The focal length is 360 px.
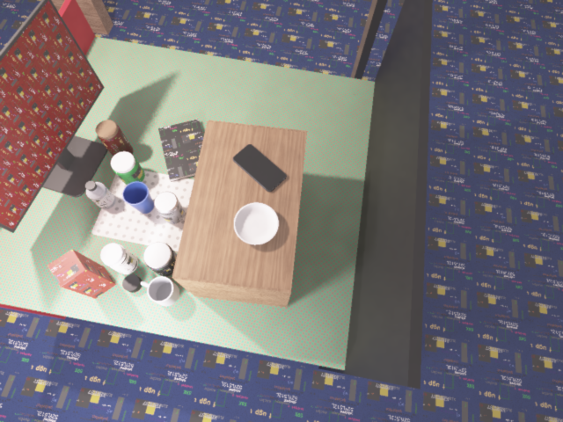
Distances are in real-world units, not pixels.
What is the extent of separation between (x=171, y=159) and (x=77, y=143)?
0.351m

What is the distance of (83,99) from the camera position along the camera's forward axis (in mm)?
1240

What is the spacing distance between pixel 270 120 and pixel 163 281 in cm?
70.7

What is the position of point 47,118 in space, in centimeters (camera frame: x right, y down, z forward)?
(-71.3, -28.3, 111.4)

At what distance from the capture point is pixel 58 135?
3.863 ft

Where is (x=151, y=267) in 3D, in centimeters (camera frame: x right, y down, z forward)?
(-38.0, 16.6, 106.7)

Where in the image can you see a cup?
[137, 195]

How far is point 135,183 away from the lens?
1.170m

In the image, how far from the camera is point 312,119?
1405mm

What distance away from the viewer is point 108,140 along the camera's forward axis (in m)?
1.188

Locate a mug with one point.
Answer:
(162,291)

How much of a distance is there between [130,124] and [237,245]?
0.765m

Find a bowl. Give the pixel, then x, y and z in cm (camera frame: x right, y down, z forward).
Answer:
(256,223), at (-6.5, 3.3, 94.0)

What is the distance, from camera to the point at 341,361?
3.548 ft

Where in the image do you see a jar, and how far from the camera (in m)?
(119, 258), 1.044 m

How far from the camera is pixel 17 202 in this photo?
3.585 ft

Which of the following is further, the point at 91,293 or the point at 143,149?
the point at 143,149

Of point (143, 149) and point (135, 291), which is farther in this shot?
point (143, 149)

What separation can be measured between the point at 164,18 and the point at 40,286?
6.504 ft

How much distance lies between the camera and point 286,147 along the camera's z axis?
103.3 cm

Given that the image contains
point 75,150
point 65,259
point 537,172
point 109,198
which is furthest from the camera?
point 537,172
